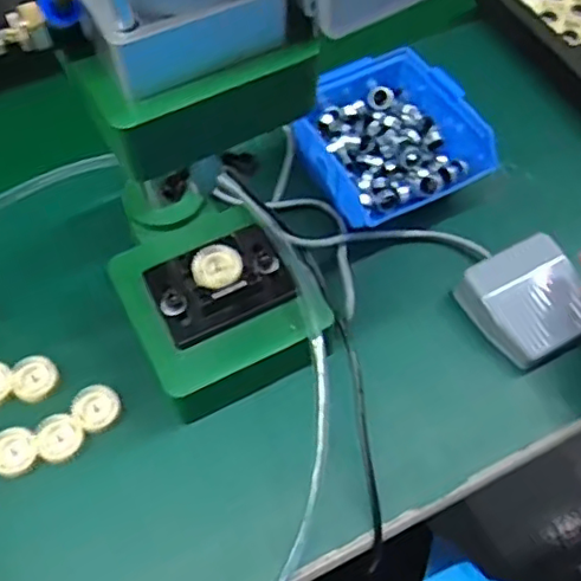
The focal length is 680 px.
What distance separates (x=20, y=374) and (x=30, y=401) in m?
0.02

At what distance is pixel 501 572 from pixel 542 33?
2.851 feet

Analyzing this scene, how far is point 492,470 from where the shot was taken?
460 mm

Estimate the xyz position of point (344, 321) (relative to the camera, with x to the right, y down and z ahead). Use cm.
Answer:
(3.8, 2.2, 48.1)

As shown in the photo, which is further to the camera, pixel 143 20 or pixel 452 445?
pixel 452 445

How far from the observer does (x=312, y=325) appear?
45.2cm

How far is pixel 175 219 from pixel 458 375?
243 mm

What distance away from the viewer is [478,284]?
50.0 cm

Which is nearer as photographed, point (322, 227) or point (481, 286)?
point (481, 286)

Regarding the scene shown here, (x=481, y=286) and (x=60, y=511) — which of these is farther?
(x=481, y=286)

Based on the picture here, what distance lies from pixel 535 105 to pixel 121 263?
41.6 cm

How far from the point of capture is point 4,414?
0.48 metres

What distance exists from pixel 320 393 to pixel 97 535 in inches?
7.03

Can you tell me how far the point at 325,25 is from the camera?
28.2 centimetres

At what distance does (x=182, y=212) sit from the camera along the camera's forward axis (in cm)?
52.6

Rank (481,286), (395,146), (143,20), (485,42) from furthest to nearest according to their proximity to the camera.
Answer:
(485,42) → (395,146) → (481,286) → (143,20)

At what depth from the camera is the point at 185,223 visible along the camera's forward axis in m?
0.52

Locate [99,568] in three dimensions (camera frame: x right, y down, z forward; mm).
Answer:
(-126, 184, 449)

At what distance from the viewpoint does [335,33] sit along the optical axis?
11.21 inches

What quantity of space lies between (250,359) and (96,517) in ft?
0.49

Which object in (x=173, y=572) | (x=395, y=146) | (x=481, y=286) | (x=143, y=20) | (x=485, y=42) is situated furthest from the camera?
(x=485, y=42)

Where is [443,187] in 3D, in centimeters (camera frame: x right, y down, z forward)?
(12.5, -8.4, 55.5)

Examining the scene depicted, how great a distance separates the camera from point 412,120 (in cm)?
56.5
